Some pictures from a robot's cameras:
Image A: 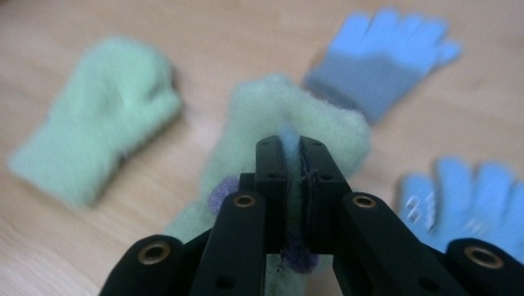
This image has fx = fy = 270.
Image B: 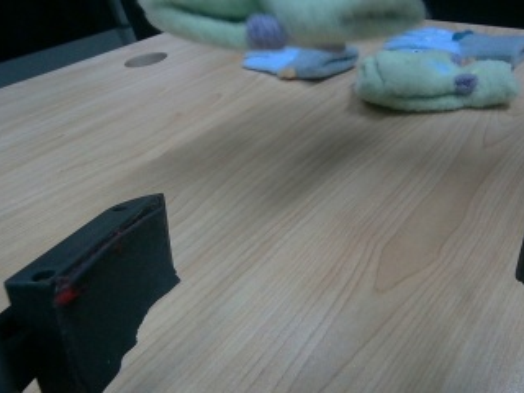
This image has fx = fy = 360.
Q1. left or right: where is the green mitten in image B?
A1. right

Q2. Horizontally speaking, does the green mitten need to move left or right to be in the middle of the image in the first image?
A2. right

